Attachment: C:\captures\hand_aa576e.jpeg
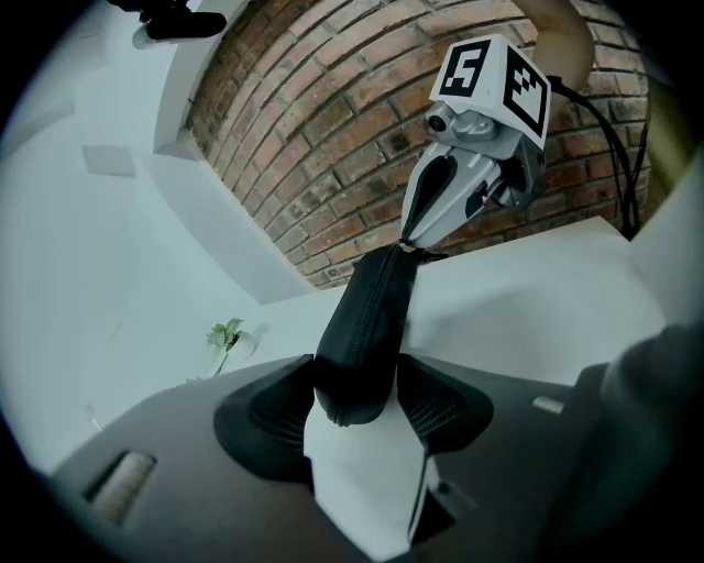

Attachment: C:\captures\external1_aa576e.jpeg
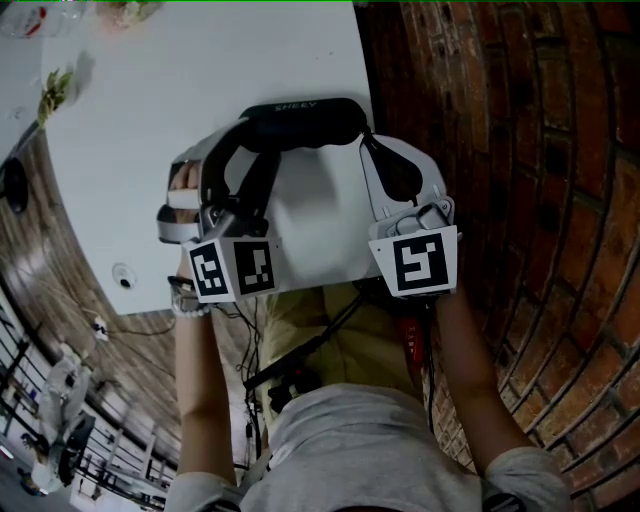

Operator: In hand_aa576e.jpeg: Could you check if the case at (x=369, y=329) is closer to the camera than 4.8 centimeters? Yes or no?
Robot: no
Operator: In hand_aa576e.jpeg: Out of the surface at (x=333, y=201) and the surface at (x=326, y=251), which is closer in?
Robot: the surface at (x=333, y=201)
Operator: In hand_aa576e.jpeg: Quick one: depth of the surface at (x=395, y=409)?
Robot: ~10.6 centimeters
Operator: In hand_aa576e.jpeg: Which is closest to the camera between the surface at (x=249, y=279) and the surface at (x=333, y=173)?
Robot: the surface at (x=333, y=173)
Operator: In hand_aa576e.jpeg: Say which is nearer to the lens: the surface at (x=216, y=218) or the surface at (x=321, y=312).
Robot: the surface at (x=321, y=312)
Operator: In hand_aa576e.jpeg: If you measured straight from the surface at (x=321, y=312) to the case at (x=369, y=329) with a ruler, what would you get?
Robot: ~17.9 centimeters
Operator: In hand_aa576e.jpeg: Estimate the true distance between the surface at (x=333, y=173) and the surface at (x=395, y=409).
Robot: ~42.7 centimeters
